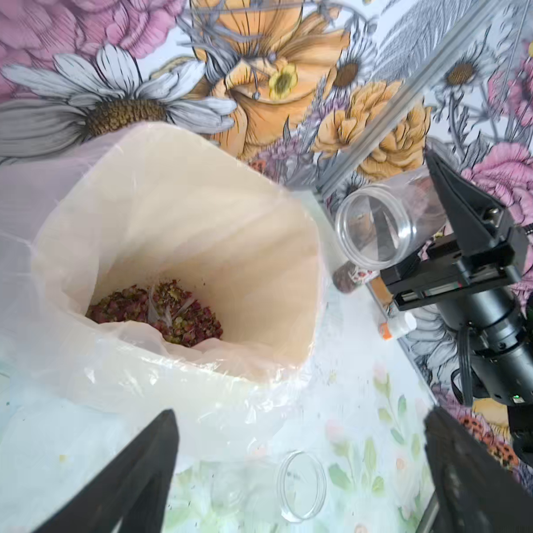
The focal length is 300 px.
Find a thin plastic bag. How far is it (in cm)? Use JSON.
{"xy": [148, 223], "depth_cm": 34.3}
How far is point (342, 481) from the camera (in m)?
0.498
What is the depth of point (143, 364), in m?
0.179
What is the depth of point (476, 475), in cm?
7.0
